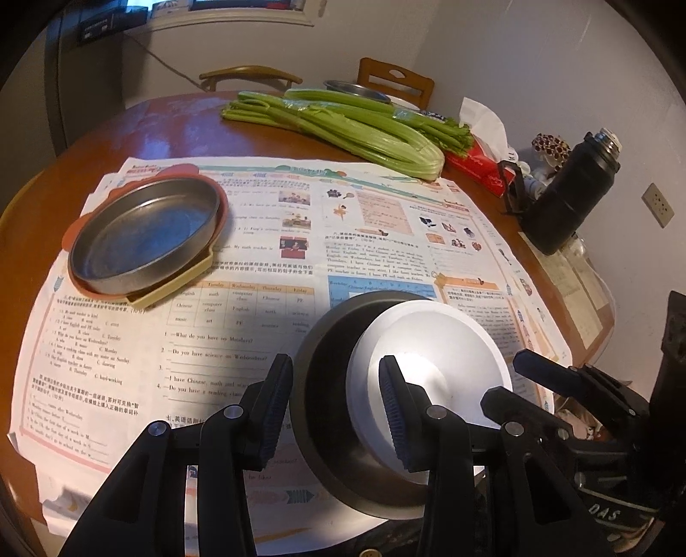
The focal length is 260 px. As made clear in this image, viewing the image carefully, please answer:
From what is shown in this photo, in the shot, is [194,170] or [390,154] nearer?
[194,170]

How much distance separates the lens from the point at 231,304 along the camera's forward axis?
0.185 meters

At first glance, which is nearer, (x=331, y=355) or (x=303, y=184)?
(x=331, y=355)

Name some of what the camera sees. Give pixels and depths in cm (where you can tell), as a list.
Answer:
- round wooden table (128,128)
- black thermos (565,197)
- steel bowl (355,89)
- orange plate (223,194)
- dark metal bowl (325,377): 13.4 cm
- yellow plate (180,282): 16.2 cm

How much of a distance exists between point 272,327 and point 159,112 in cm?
56.2

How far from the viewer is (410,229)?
0.295 metres

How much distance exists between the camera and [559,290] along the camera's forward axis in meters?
0.351

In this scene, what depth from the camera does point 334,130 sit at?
0.352m

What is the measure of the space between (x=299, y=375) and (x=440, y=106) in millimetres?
1408

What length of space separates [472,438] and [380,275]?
0.183m

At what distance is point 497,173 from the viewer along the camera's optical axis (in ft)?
1.430

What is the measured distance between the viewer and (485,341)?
15.1 cm

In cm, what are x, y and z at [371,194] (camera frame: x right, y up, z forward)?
(4.1, 12.4, 31.5)

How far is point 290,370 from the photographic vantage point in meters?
0.111

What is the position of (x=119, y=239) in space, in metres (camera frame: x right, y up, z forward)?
(-0.191, 0.046, 0.169)

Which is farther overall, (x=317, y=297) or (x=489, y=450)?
(x=317, y=297)

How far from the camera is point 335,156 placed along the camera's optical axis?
36.2cm

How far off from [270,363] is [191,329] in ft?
0.206
